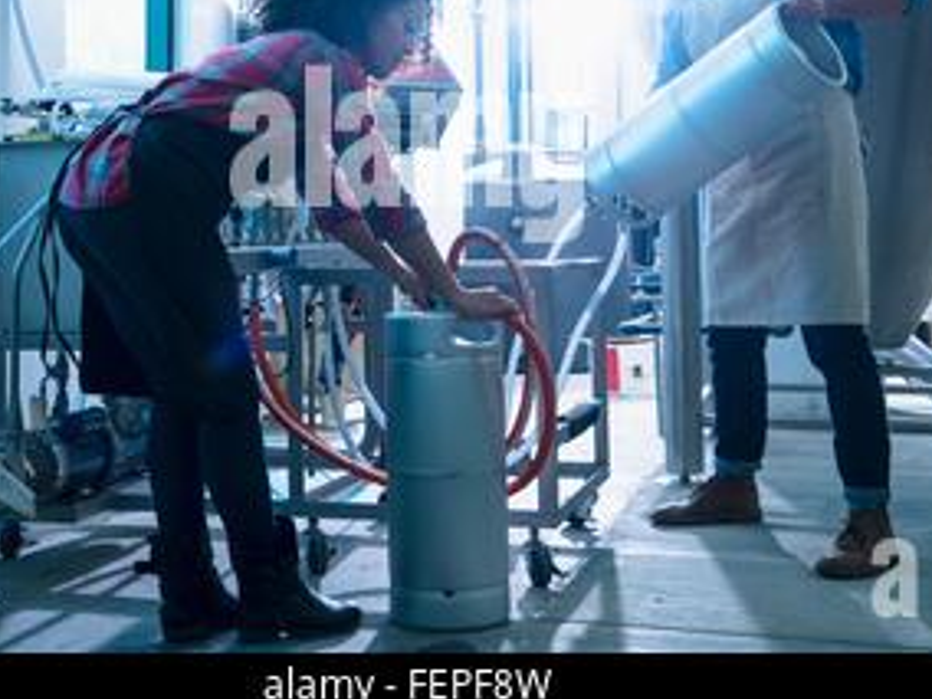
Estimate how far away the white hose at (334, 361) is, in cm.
222.1
